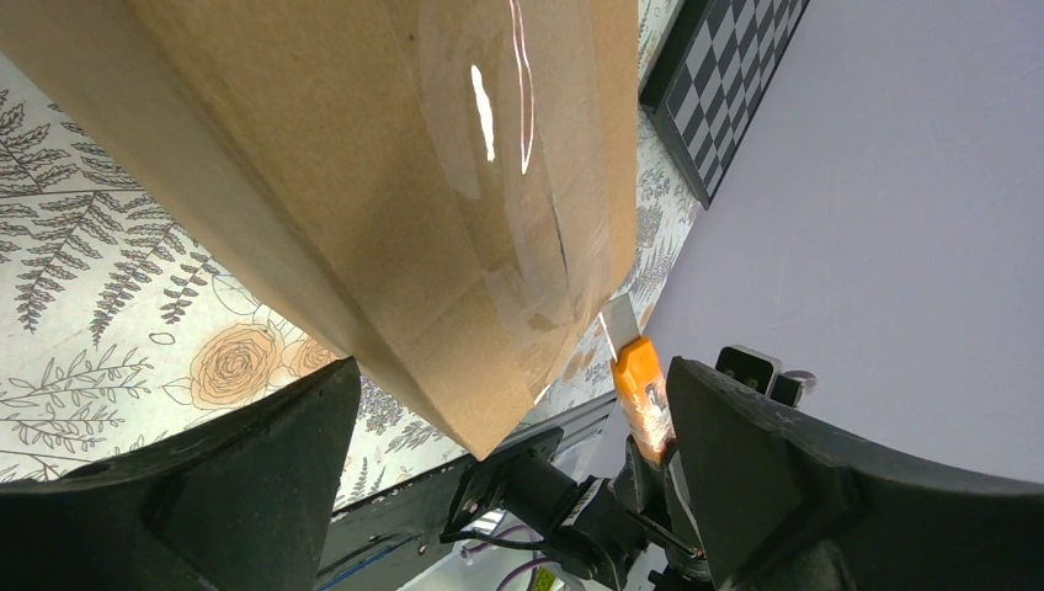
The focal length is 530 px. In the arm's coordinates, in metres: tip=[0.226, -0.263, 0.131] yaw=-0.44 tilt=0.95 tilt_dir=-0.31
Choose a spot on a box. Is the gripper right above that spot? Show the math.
Box: at (382, 144)
Going straight down, the gripper lands at: (515, 366)
Gap right in the picture ≈ -0.030 m
Gap up in the picture ≈ 0.080 m
Picture right, in the arm's axes = (cos(yaw), sin(yaw)) = (cos(-0.44), sin(-0.44)) = (0.905, -0.426)
Picture up, in the arm's axes = (-sin(yaw), cos(yaw)) = (0.426, 0.905)
Move = gap right × picture right + gap up × picture up = -0.030 × (0.905, -0.426) + 0.080 × (0.426, 0.905) = (0.007, 0.085) m
Target = tip + move = (0.226, -0.263) + (0.007, 0.085) = (0.233, -0.178) m
Distance to move = √(0.007² + 0.085²) = 0.085 m
Lined up (within 0.02 m)? 0.085 ≥ 0.02, so no
